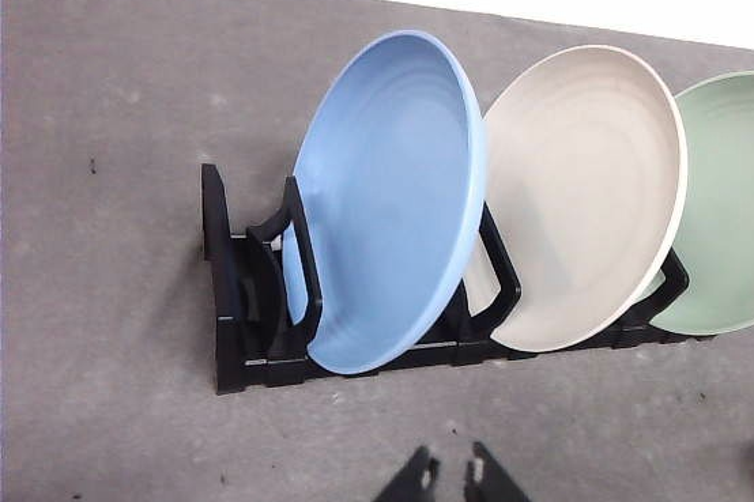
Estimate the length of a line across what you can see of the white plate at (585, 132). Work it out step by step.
Real span ≈ 19.0 cm
Opposite edges: (582, 46), (592, 333)
Span in pixels = √((592 − 582)² + (333 − 46)²) = 287 px
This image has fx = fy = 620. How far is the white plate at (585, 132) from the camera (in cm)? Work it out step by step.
Depth = focal length × real span ÷ span in pixels = 620 × 19.0 ÷ 287 = 41.0 cm
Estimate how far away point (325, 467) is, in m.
0.379
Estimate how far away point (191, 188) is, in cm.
47.2
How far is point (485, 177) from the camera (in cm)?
30.7
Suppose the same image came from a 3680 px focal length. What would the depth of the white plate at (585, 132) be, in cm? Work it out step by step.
Depth = focal length × real span ÷ span in pixels = 3680 × 19.0 ÷ 287 = 243.6 cm
